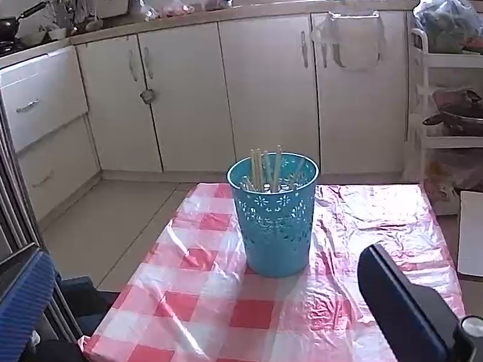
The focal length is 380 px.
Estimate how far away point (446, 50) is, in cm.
97.2
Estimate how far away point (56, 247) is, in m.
1.444
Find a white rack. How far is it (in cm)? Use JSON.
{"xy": [424, 62], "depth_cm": 101.7}
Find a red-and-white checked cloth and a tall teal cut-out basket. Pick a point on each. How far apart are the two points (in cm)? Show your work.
Red-and-white checked cloth: pixel (198, 331), depth ≈ 46.0 cm
Tall teal cut-out basket: pixel (275, 221), depth ≈ 49.4 cm
Offset in the image plane ≈ 18.0 cm
Depth offset = 49.4 − 46.0 = 3.4 cm
Distance = √(offset in the image plane² + depth offset²) = √(18.0² + 3.4²) = 18.3 cm
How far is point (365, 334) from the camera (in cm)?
40.0
